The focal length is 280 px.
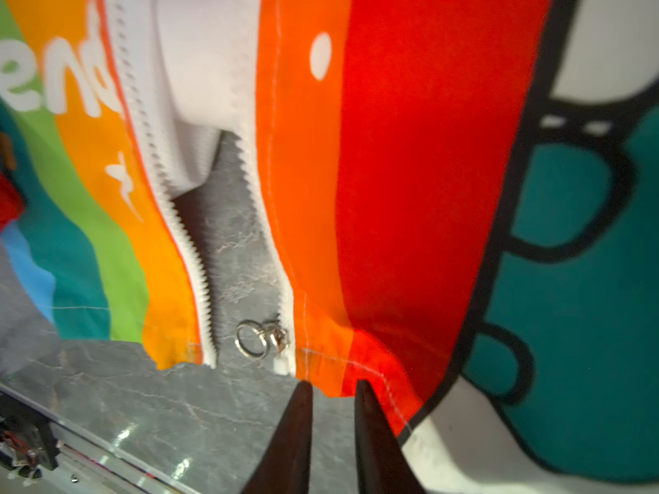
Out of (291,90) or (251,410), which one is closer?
(291,90)

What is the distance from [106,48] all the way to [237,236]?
7.4 cm

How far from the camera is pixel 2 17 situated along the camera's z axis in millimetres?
96

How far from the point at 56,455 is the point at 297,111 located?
17.76 inches

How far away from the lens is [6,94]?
0.105 m

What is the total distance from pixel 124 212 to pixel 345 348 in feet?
0.376

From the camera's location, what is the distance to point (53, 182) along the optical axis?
0.419 ft

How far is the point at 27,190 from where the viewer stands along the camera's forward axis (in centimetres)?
13.5

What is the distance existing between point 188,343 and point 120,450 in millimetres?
187

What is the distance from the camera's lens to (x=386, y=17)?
0.060m

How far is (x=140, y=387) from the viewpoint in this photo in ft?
0.678

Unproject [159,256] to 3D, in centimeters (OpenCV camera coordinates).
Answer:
(-8.3, 0.4, 13.6)

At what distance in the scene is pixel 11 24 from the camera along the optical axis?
9.7 centimetres

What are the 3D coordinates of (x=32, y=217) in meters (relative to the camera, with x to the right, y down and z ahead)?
(-0.153, -0.014, 0.144)

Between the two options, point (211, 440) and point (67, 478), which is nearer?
point (211, 440)

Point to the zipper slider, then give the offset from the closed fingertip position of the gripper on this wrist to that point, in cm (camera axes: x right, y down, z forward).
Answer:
(279, 338), offset (-2.4, -0.5, 4.3)

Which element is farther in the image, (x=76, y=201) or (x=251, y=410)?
(x=251, y=410)

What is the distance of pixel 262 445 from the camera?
0.576 ft
